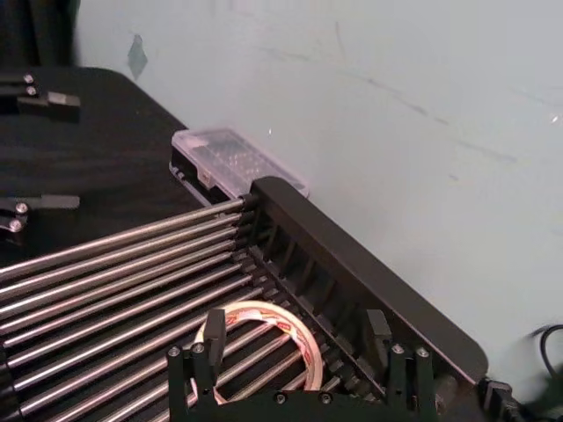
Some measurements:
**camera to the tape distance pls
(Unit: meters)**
I'd say 0.277 m.

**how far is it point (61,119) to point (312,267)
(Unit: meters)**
About 0.209 m apart.

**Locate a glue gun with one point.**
I'd need a view that shows the glue gun, and this one doesn't.

